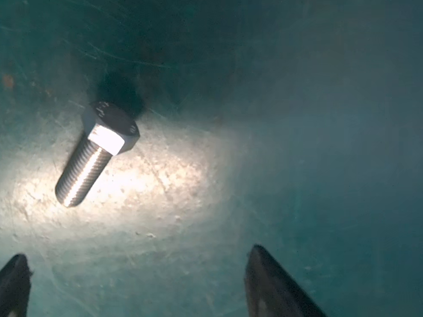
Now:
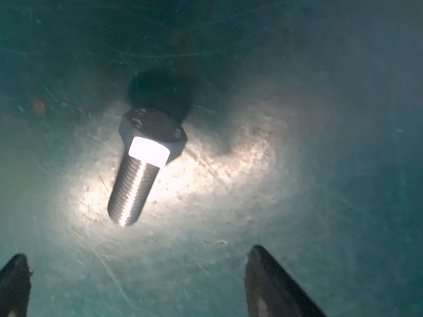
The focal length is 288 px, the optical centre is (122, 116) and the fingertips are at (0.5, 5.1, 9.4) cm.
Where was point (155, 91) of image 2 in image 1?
[119, 89]
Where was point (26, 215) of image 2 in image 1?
out of view
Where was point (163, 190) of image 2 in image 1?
[108, 181]
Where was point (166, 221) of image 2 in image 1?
[105, 211]
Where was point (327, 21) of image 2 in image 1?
[264, 63]
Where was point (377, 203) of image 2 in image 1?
[277, 218]
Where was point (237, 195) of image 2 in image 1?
[171, 195]
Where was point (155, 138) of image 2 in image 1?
[113, 128]
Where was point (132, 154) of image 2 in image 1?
[91, 139]
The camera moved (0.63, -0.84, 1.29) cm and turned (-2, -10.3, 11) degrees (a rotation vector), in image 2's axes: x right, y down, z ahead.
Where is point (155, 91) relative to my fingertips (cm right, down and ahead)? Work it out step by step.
Same point in image 1: (119, 89)
Lens distortion: small
Without the rotation = (119, 89) rotated by (2, 10.3, -11) degrees = (165, 75)
Shift in y = 75 - 91 = -16 px
Pixels from centre = 75 - 116 = -41 px
Depth = (focal length · move down - pixels from centre · move ahead) / shift = (288 · (-0.84) - (-41) · 1.29) / (-16) = (-241.92 - (-52.89)) / (-16) = -189.03 / (-16) = 11.8 cm
Right of the camera = (x - centre x) · depth / focal length = (155 - 122) · 11.8 / 288 = 1.4 cm
Down from the camera = (y - centre y) · depth / focal length = (91 - 116) · 11.8 / 288 = -1.0 cm
Offset = (right, down, depth) - fingertips = (1.4, -1.0, 11.8) - (0.5, 5.1, 9.4) = (0.9, -6.1, 2.4) cm
Would closing now pinch that exact spot? no
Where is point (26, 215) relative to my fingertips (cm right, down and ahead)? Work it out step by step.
Same point in image 1: out of view, so can't triangulate
Depth by eye ≈ 15.1 cm
Right of the camera ≈ -5.1 cm
Down from the camera ≈ 4.8 cm
Offset = (right, down, depth) - fingertips = (-5.1, 4.8, 15.1) - (0.5, 5.1, 9.4) = (-5.6, -0.3, 5.7) cm
Would closing now pinch that exact spot? no
